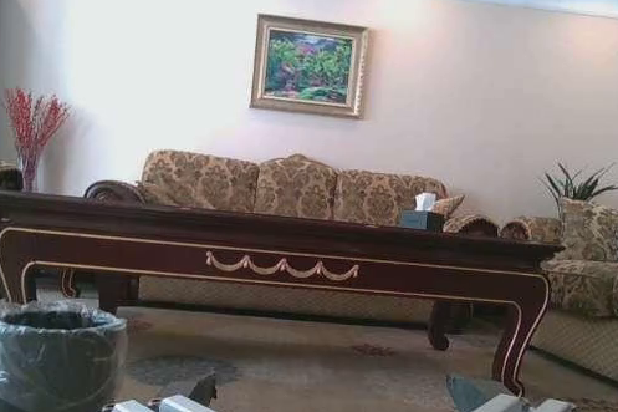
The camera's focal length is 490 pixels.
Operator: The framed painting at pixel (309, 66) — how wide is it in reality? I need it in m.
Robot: 0.801 m
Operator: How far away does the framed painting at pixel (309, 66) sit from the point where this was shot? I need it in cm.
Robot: 348.4 cm
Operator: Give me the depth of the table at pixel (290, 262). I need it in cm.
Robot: 145.3 cm
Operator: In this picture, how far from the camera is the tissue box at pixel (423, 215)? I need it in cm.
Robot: 178.6 cm
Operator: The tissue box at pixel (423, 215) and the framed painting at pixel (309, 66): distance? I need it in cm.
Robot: 215.7 cm
